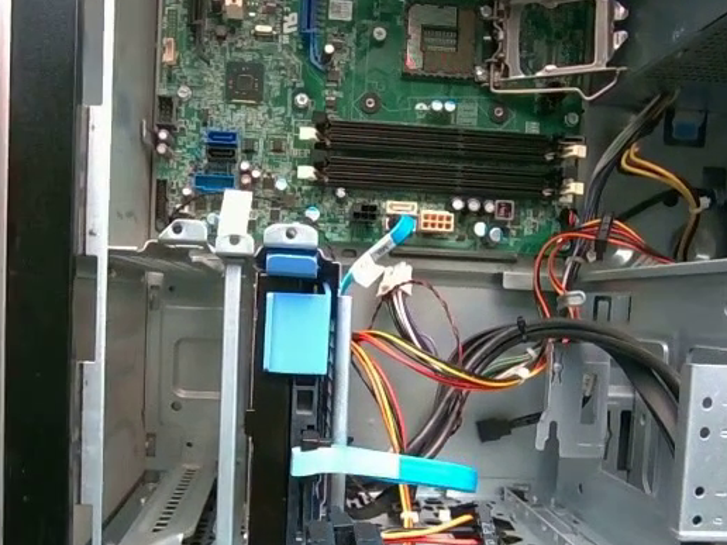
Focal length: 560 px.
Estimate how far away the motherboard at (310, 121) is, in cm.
31.9
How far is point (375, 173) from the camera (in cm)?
31.4
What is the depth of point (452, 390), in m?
0.282
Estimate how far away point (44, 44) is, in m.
0.156
